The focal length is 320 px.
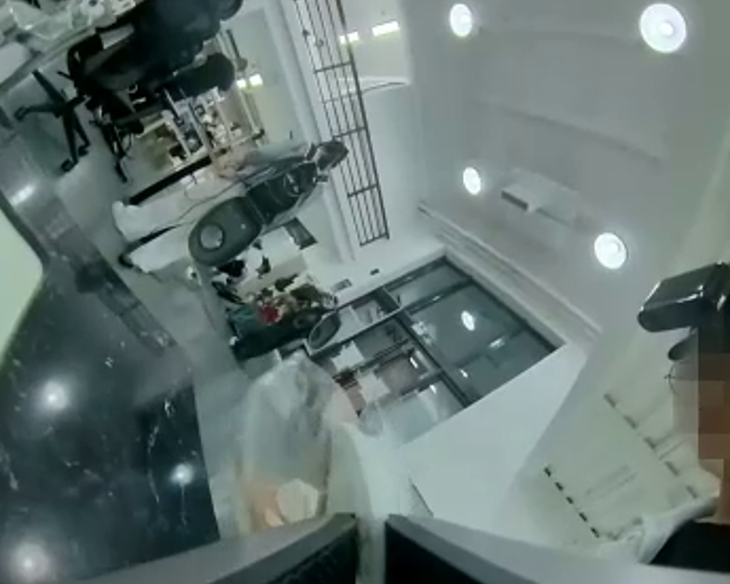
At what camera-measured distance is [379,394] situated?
4986 mm

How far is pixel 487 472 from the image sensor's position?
11.272ft

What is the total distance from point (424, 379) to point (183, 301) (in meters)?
3.841

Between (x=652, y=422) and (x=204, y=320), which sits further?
(x=204, y=320)

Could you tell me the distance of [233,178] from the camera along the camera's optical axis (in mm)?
1788

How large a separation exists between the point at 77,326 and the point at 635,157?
551.2 cm

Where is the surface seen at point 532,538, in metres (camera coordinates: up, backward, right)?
(-2.744, -2.716, 1.970)

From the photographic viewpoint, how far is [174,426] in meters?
0.341

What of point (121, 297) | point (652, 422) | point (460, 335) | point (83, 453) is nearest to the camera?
point (83, 453)

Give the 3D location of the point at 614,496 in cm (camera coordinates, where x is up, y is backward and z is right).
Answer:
(-174.4, -207.2, 231.6)

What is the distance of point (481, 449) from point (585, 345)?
2497mm

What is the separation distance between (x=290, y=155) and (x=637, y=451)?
3218 mm

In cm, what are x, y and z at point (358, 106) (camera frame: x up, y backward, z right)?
(351.8, -584.4, -11.5)

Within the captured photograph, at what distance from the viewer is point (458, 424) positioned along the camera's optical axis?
4.002 meters

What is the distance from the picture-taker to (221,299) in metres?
3.875

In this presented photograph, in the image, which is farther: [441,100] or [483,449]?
[441,100]

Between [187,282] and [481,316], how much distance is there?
4961mm

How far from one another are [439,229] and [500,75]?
3463 millimetres

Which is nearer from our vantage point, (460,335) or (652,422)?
(652,422)

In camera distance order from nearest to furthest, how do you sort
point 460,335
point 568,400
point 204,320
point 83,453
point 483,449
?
point 83,453, point 568,400, point 204,320, point 483,449, point 460,335

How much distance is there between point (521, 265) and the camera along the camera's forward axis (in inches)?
230.16

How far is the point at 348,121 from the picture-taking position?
5.909 m

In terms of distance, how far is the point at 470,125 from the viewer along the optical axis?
19.693ft
